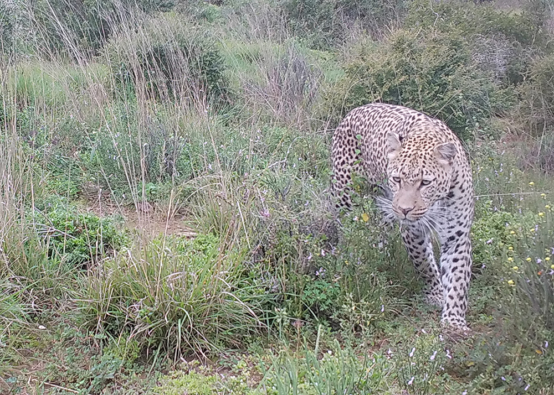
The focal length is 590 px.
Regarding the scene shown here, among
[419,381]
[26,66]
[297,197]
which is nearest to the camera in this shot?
[419,381]

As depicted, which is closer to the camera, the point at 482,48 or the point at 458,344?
the point at 458,344

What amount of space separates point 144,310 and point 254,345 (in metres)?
0.69

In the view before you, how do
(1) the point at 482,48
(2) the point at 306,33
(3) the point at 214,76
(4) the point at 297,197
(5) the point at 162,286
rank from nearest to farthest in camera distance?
1. (5) the point at 162,286
2. (4) the point at 297,197
3. (3) the point at 214,76
4. (1) the point at 482,48
5. (2) the point at 306,33

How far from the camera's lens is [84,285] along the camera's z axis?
3783 mm

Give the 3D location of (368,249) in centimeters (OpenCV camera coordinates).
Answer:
(62, 36, 404)

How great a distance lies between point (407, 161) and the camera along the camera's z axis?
3.86 m

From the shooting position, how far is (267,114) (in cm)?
714

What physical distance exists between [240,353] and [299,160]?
2.57 meters

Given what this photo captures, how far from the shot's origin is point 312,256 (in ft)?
12.9

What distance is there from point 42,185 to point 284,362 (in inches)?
109

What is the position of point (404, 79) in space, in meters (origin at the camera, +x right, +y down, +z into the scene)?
(1.54, -1.43, 7.21)

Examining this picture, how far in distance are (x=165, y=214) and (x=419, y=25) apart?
6.26 metres

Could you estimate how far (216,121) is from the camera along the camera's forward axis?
22.2 feet

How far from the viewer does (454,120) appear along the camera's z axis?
7160mm

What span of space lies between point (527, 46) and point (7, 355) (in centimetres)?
1057

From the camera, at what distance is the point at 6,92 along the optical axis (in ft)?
15.8

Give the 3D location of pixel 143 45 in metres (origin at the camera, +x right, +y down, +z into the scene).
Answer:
(-1.40, -1.59, 6.22)

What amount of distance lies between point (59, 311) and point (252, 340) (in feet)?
4.04

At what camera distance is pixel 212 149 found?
5.69 meters

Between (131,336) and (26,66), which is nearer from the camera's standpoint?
(131,336)

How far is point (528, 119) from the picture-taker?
8.96 meters

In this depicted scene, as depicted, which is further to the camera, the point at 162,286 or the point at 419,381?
the point at 162,286
